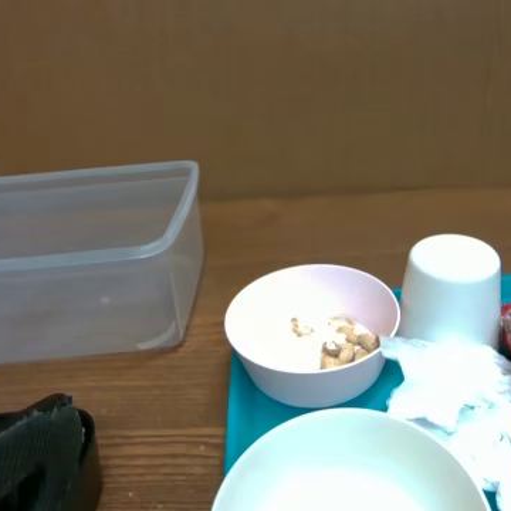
**Question:** Give the vertical distance between the gripper's pointing direction and the white bowl at (345,459) in the hand-mounted camera view. (in meters) Digits only. Positive means down.
**Answer:** +0.129

**Question:** Figure out whether the white bowl at (345,459) lies left or right of the hand.
**Answer:** right

**Question:** How much distance separates the camera from the white bowl at (345,459)? (in meters) Digits only.
**Answer:** 0.241

